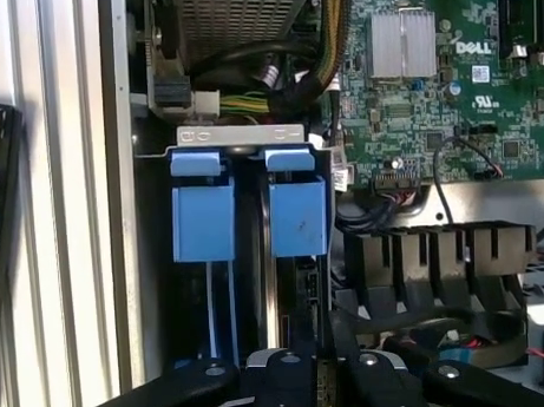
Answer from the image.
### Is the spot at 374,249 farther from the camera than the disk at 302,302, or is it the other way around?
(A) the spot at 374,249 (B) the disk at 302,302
A

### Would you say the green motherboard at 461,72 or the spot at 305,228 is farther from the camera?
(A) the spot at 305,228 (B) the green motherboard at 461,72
B

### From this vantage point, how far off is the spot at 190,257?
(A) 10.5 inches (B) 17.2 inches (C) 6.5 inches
C

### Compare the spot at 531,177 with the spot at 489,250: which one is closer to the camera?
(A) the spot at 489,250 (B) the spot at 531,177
A

